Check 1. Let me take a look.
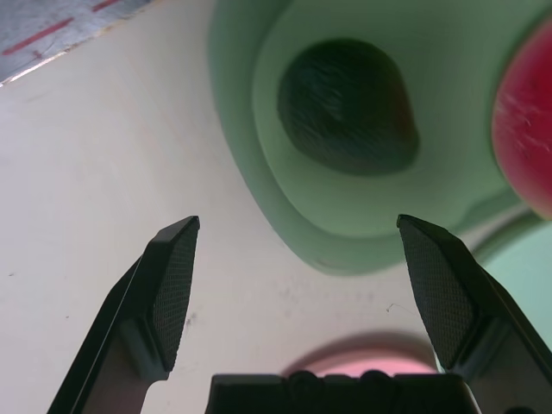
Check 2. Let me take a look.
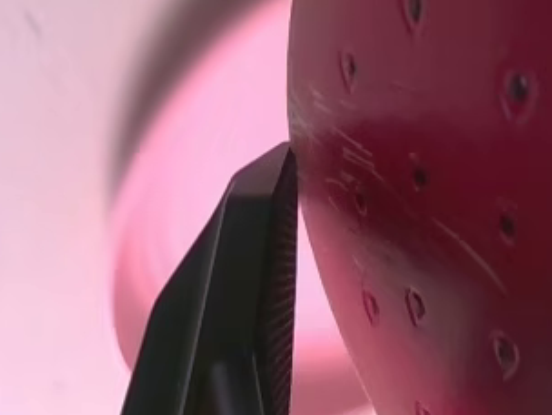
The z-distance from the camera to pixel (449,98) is 9 centimetres.
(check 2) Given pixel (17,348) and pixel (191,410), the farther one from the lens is pixel (17,348).
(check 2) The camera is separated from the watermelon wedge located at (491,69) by 8 centimetres.
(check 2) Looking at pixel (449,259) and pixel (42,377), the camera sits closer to pixel (449,259).
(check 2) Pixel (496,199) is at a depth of 8 centimetres.
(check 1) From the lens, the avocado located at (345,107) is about 20 centimetres away.
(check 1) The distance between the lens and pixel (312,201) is 22 centimetres.
